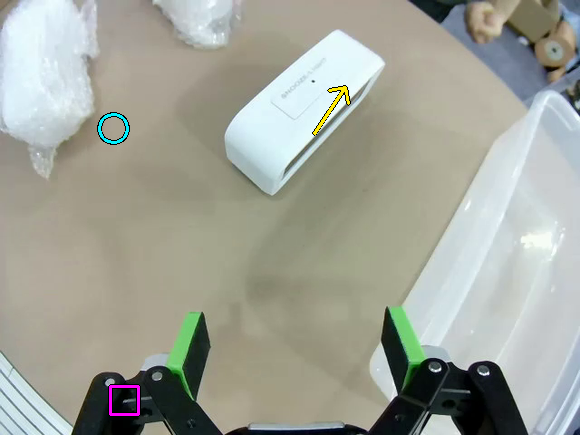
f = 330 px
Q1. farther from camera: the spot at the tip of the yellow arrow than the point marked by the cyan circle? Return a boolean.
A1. False

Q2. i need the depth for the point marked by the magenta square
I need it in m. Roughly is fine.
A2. 0.08

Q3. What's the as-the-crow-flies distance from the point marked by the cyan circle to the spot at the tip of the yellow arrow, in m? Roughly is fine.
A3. 0.20

